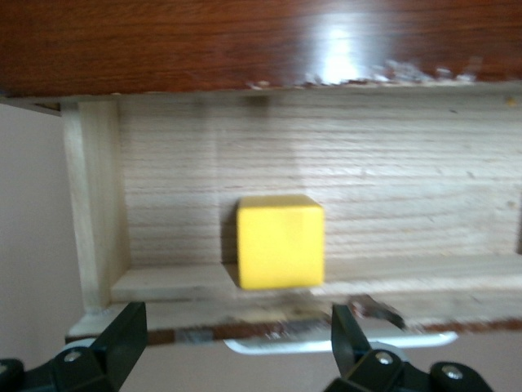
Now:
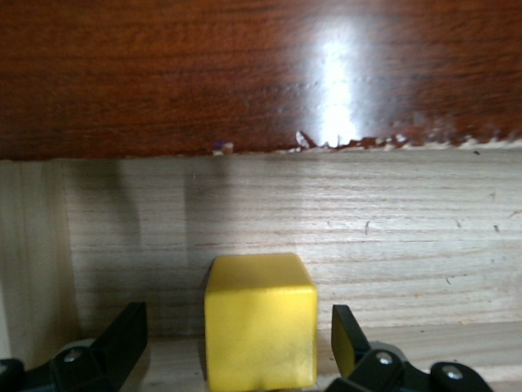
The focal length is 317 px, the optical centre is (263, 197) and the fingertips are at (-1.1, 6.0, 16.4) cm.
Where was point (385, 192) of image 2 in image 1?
[378, 144]
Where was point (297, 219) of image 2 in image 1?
[306, 166]
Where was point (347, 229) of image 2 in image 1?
[347, 174]
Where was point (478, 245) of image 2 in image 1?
[455, 189]
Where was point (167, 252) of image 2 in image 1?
[201, 193]
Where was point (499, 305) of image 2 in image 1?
[473, 240]
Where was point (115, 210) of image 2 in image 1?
[160, 158]
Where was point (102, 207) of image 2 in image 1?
[150, 156]
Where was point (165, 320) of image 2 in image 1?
[199, 250]
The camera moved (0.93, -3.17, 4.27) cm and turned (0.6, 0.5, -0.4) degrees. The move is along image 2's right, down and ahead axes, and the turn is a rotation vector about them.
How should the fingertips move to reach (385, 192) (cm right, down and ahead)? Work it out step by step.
In image 1: (378, 144)
Lens distortion: small
Corrected for the turn = (378, 144) rotated by (-0.6, -0.5, 0.4) degrees = (375, 148)
Parallax in y = 148 - 192 = -44 px
Pixels from centre = 148 - 197 = -49 px
Depth = (focal length * move down - pixels from centre * move ahead) / parallax = (317 * (-3.17) - (-49) * 4.27) / (-44) = (-1004.89 - (-209.23)) / (-44) = -795.66 / (-44) = 18.1 cm
Right of the camera = (x - centre x) * depth / focal length = (385 - 263) * 18.1 / 317 = 7.0 cm
Down from the camera = (y - centre y) * depth / focal length = (192 - 197) * 18.1 / 317 = -0.3 cm
From the fingertips = (right, down, depth) - fingertips = (7.0, -0.3, 18.1) - (-1.1, 6.0, 16.4) = (8.1, -6.3, 1.7) cm
Between the fingers? no
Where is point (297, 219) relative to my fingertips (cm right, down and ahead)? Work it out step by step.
In image 1: (306, 166)
Lens distortion: small
Corrected for the turn = (306, 166) rotated by (-0.6, -0.5, 0.4) degrees = (303, 170)
Parallax in y = 170 - 219 = -49 px
Pixels from centre = 170 - 197 = -27 px
Depth = (focal length * move down - pixels from centre * move ahead) / parallax = (317 * (-3.17) - (-27) * 4.27) / (-49) = (-1004.89 - (-115.29)) / (-49) = -889.6 / (-49) = 18.2 cm
Right of the camera = (x - centre x) * depth / focal length = (297 - 263) * 18.2 / 317 = 2.0 cm
Down from the camera = (y - centre y) * depth / focal length = (219 - 197) * 18.2 / 317 = 1.3 cm
From the fingertips = (right, down, depth) - fingertips = (2.0, 1.3, 18.2) - (-1.1, 6.0, 16.4) = (3.1, -4.7, 1.8) cm
Between the fingers? no
